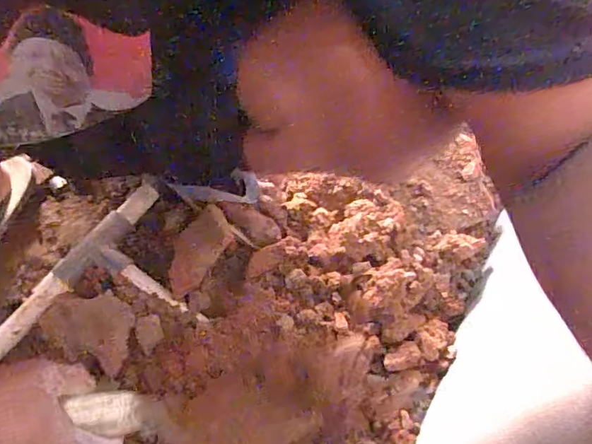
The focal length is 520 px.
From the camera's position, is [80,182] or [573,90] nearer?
[573,90]

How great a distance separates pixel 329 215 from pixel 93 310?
0.30m

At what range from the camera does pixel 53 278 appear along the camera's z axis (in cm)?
59.5

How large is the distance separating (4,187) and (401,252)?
0.50 m

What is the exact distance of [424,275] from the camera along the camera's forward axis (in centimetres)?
60.9

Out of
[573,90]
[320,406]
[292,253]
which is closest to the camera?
[573,90]

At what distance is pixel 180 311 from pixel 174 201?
0.14 meters

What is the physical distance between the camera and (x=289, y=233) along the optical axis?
631mm

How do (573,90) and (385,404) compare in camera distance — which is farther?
(385,404)

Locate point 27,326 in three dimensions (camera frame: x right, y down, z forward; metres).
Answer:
(-0.296, 0.115, 0.569)

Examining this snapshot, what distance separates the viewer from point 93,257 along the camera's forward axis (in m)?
0.60

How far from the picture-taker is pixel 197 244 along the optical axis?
0.62 m

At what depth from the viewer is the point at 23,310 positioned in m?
0.58

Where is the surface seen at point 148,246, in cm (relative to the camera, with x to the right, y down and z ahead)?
(-17.7, 2.9, 62.2)

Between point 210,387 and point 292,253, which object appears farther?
point 292,253

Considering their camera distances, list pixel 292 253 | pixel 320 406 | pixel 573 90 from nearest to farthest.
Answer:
pixel 573 90 < pixel 320 406 < pixel 292 253

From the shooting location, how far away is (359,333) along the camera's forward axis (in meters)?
0.58

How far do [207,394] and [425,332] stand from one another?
251 mm

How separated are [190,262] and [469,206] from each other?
36.0cm

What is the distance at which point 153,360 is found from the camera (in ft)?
1.83

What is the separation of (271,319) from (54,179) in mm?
345

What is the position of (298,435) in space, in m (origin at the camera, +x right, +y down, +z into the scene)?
(0.002, 0.222, 0.539)

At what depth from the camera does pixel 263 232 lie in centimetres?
62.5
